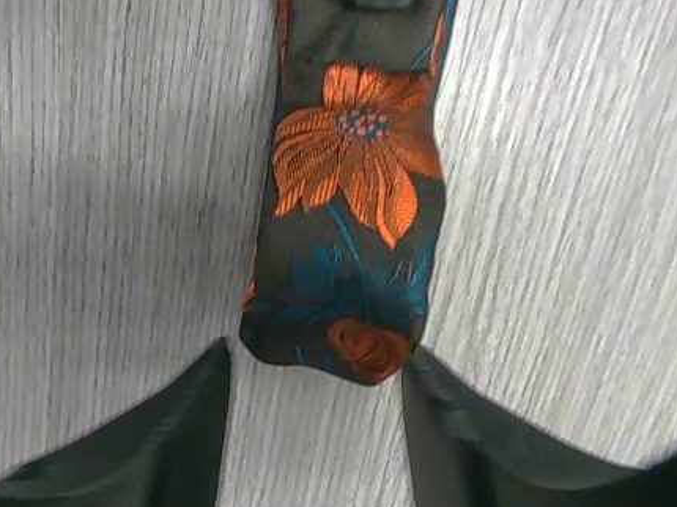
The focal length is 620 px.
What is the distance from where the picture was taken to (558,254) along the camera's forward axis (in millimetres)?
166

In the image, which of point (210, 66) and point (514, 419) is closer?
point (514, 419)

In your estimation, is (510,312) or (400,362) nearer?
(400,362)

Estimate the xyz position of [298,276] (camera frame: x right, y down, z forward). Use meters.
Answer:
(-0.008, 0.004, 0.116)

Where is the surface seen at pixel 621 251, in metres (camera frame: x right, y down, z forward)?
(0.077, -0.001, 0.168)

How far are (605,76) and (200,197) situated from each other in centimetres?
10.3

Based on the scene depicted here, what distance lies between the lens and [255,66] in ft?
0.47

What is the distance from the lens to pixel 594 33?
0.15m

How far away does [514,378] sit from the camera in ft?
0.58

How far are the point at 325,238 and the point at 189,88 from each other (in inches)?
2.13

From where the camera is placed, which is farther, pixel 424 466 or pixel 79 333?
pixel 79 333

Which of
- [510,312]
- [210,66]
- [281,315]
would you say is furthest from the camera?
[510,312]

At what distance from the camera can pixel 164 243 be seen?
0.498 feet

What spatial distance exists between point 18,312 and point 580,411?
0.16 meters

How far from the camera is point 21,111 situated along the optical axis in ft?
0.46

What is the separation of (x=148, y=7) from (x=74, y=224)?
5.3cm

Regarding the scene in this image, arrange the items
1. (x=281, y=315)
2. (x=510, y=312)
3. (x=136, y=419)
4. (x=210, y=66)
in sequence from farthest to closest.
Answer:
(x=510, y=312), (x=210, y=66), (x=281, y=315), (x=136, y=419)

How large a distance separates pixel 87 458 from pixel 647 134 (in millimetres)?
149

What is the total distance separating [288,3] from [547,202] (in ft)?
0.27

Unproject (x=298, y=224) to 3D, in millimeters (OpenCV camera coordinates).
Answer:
(-7, -5, 115)

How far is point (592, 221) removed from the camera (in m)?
0.16

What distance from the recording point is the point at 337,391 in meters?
0.17

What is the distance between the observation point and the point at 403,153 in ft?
0.38
